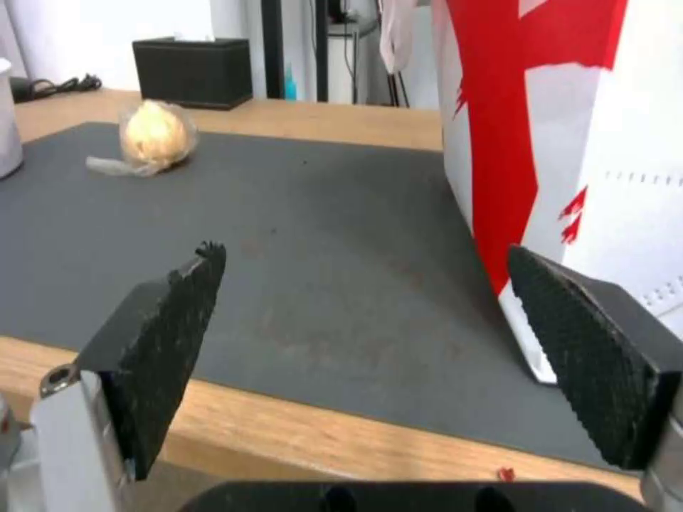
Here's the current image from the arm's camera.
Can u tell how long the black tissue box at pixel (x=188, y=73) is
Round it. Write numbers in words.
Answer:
twenty-three centimetres
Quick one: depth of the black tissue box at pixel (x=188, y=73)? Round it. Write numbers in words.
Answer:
seventy centimetres
